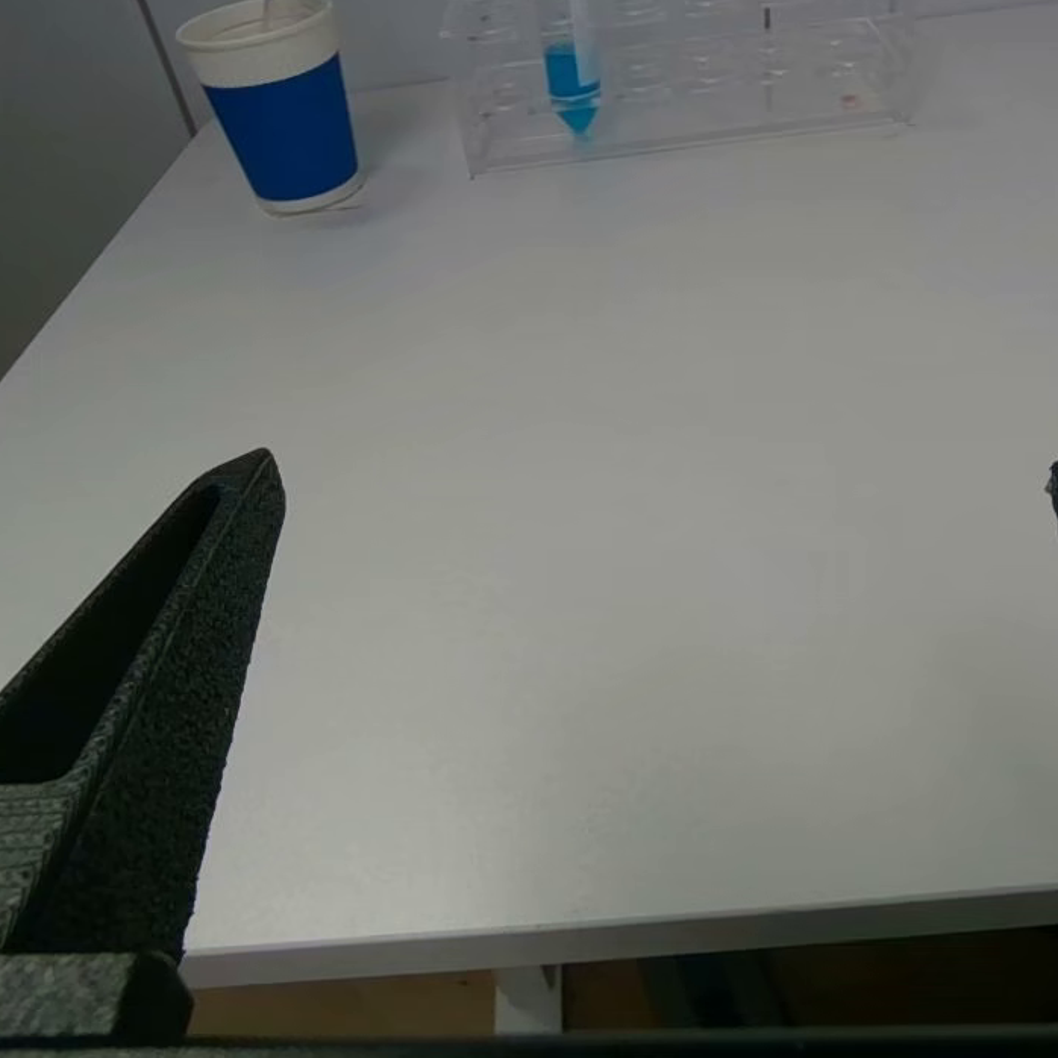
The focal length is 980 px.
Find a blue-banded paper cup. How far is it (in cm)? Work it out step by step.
Pixel: (258, 44)
Endpoints: (218, 116), (345, 94)
Size in the image = √((345 - 218)² + (116 - 94)²) = 129 px
Real size ≈ 6.3 cm
Depth = focal length × real size / size in the image = 980 × 6.3 / 129 = 47.9 cm
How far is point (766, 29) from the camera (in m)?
0.591
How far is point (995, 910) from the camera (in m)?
0.213
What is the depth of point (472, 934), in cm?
22.1
